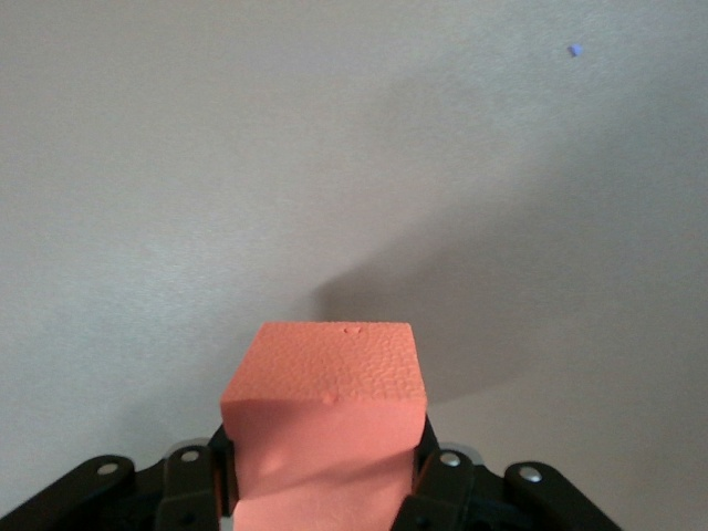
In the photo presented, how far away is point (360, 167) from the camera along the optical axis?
19.6 cm

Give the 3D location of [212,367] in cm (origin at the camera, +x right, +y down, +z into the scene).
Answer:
(-7.3, 4.9, 21.6)

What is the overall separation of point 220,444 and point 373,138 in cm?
13.8

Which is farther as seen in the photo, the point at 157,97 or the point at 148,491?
the point at 157,97

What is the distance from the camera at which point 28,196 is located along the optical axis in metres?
0.203

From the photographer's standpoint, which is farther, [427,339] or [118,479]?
[427,339]

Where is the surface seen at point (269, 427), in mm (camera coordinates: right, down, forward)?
(-25, 44, 120)

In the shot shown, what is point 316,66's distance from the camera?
0.188 meters

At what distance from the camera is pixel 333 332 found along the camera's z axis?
162 mm

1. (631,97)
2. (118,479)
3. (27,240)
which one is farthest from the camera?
(27,240)

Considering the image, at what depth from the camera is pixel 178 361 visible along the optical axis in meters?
0.216

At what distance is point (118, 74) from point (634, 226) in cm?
24.5

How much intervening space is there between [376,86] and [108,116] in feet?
0.404

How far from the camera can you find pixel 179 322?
212 millimetres

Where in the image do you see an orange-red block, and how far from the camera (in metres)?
(326, 415), 0.119 metres

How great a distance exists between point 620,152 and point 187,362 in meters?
0.228

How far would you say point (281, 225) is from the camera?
20.2cm

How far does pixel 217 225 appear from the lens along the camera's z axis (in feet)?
0.665
